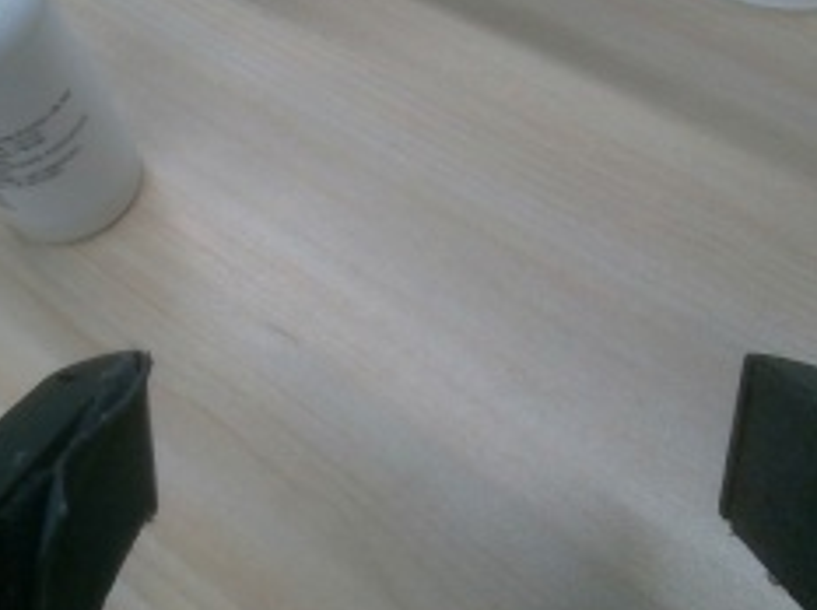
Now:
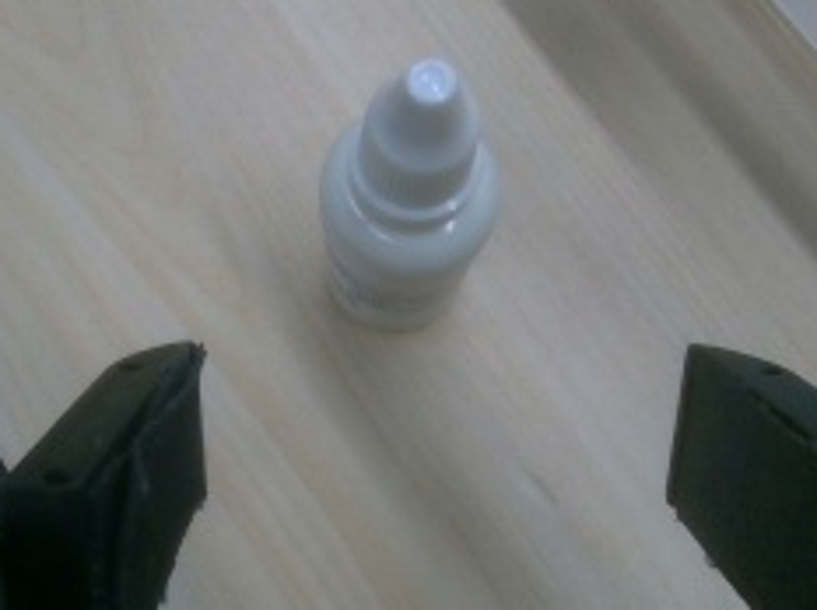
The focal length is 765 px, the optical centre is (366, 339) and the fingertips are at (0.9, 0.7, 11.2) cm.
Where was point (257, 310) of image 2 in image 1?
out of view
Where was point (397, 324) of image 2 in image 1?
[80, 226]
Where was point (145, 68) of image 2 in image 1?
out of view
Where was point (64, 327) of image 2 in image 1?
out of view
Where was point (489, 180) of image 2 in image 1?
out of view
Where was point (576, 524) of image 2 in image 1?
[329, 357]
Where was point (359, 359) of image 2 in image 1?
[56, 279]
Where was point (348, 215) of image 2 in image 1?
out of view
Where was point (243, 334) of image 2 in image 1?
out of view
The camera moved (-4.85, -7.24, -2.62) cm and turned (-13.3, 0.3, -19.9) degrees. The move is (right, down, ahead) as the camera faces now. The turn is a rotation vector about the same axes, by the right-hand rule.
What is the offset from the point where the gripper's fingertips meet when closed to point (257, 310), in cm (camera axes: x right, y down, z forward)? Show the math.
In image 1: out of view, so can't triangulate
Depth by eye ≈ 17.3 cm
Right of the camera = (x - centre x) × depth / focal length = (257 - 366) × 17.3 / 765 = -2.5 cm
Down from the camera = (y - centre y) × depth / focal length = (310 - 339) × 17.3 / 765 = -0.7 cm
Offset = (right, down, depth) - fingertips = (-2.5, -0.7, 17.3) - (0.9, 0.7, 11.2) = (-3.4, -1.4, 6.1) cm
Would the fingertips close on that exact spot? no
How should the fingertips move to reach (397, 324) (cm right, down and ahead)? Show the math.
In image 1: (80, 226)
Lens distortion: small
With the camera's turn undone = (80, 226) rotated by (13.3, -0.3, 19.9) degrees = (145, -65)
Shift in y = -65 - 324 = -389 px
Pixels from centre = -65 - 339 = -404 px
Depth = (focal length × move down - pixels from centre × move ahead) / shift = (765 × (-7.24) - (-404) × (-2.62)) / (-389) = (-5538.6 - 1058.48) / (-389) = -6597.08 / (-389) = 17.0 cm
Right of the camera = (x - centre x) × depth / focal length = (397 - 366) × 17.0 / 765 = 0.7 cm
Down from the camera = (y - centre y) × depth / focal length = (324 - 339) × 17.0 / 765 = -0.3 cm
Offset = (right, down, depth) - fingertips = (0.7, -0.3, 17.0) - (0.9, 0.7, 11.2) = (-0.2, -1.0, 5.8) cm
Would the fingertips close on that exact spot? no
